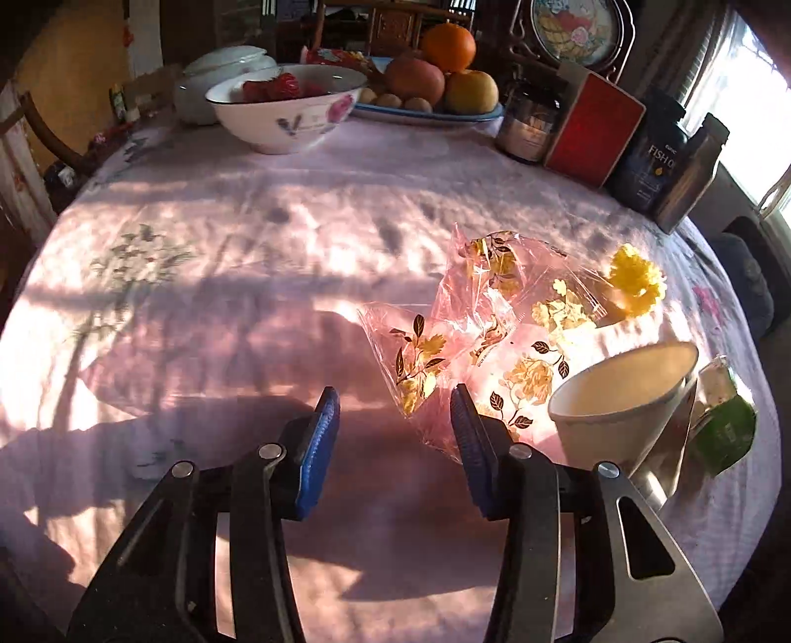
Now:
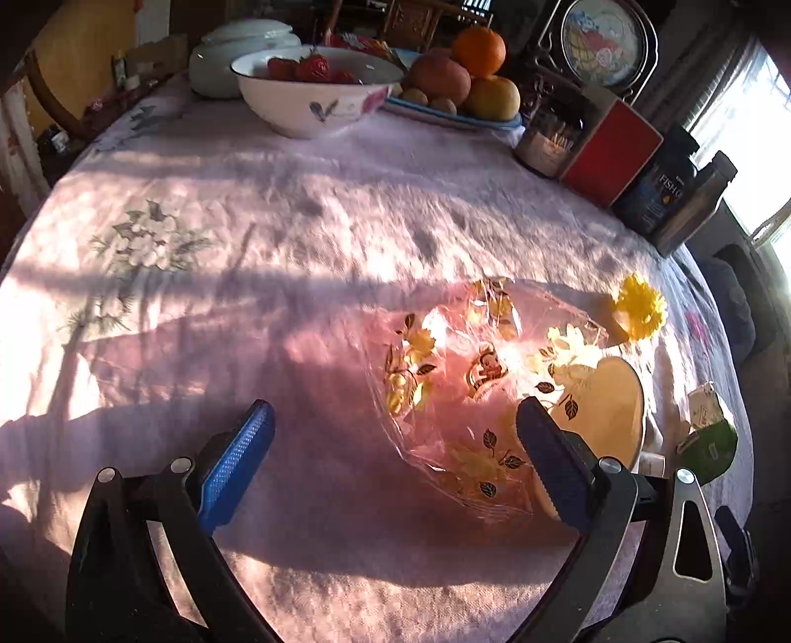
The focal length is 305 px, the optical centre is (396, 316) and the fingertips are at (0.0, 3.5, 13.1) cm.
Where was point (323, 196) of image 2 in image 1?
[292, 204]
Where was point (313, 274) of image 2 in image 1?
[277, 275]
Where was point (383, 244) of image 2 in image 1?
[347, 242]
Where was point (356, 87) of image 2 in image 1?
[320, 99]
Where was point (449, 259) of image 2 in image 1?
[415, 250]
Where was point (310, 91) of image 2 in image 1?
[275, 108]
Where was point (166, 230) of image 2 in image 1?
[155, 248]
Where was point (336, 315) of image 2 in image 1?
[296, 310]
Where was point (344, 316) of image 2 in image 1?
[304, 311]
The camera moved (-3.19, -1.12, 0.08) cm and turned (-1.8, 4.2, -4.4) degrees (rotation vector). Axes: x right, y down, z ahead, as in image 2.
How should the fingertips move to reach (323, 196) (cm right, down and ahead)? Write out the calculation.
In image 1: (292, 204)
Lens distortion: too large to triangulate
Estimated depth ~ 18.3 cm
Right of the camera ~ -4.7 cm
Down from the camera ~ -7.8 cm
Offset = (right, down, depth) - fingertips = (-4.7, -7.8, 18.3) - (0.0, 3.5, 13.1) = (-4.7, -11.3, 5.2) cm
Would the fingertips close on that exact spot? no
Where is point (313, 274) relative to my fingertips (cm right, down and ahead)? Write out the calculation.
In image 1: (277, 275)
Lens distortion: too large to triangulate
Estimated depth ~ 15.2 cm
Right of the camera ~ -4.3 cm
Down from the camera ~ -2.2 cm
Offset = (right, down, depth) - fingertips = (-4.3, -2.2, 15.2) - (0.0, 3.5, 13.1) = (-4.3, -5.7, 2.1) cm
Would the fingertips close on that exact spot? no
